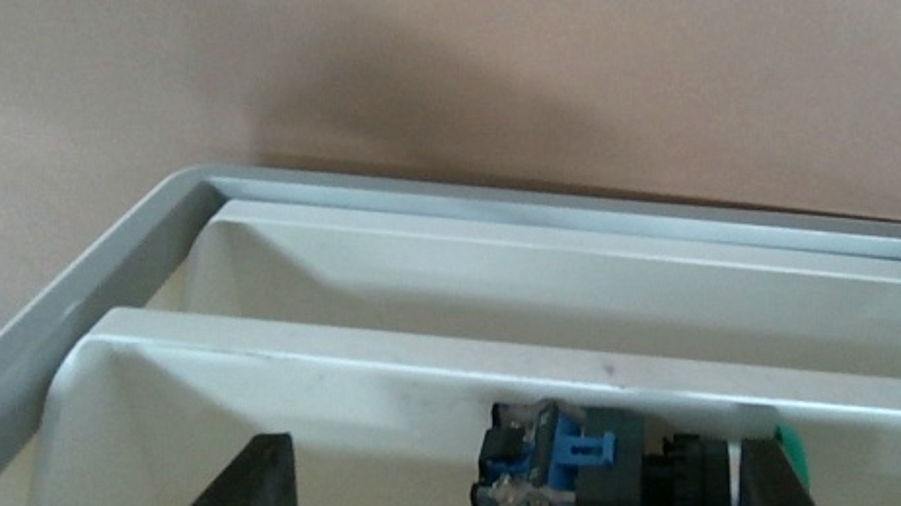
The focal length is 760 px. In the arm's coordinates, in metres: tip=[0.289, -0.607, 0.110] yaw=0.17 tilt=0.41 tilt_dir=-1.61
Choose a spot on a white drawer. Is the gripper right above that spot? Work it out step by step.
White drawer: pixel (578, 372)
Where the gripper would land: (517, 480)
Error right in the picture ≈ 0.011 m
Error up in the picture ≈ 0.007 m
Picture right, in the arm's axes = (cos(yaw), sin(yaw)) = (cos(0.17), sin(0.17)) = (0.986, 0.169)
Picture up, in the arm's axes = (-sin(yaw), cos(yaw)) = (-0.169, 0.986)
Move = error right · picture right + error up · picture up = 0.011 · (0.986, 0.169) + 0.007 · (-0.169, 0.986) = (0.010, 0.009) m
Target = tip + move = (0.289, -0.607) + (0.010, 0.009) = (0.299, -0.598) m
Distance to move = √(0.010² + 0.009²) = 0.013 m
Lined up (within 0.02 m)? 0.013 < 0.02, so yes
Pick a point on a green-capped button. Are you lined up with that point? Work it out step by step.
Green-capped button: pixel (600, 487)
Where the gripper would land: (517, 480)
Error right in the picture ≈ 0.018 m
Error up in the picture ≈ -0.007 m
Picture right, in the arm's axes = (cos(yaw), sin(yaw)) = (cos(0.17), sin(0.17)) = (0.986, 0.169)
Picture up, in the arm's axes = (-sin(yaw), cos(yaw)) = (-0.169, 0.986)
Move = error right · picture right + error up · picture up = 0.018 · (0.986, 0.169) + (-0.007) · (-0.169, 0.986) = (0.019, -0.004) m
Target = tip + move = (0.289, -0.607) + (0.019, -0.004) = (0.308, -0.611) m
Distance to move = √(0.019² + (-0.004)²) = 0.019 m
Lined up (within 0.02 m)? 0.019 < 0.02, so yes
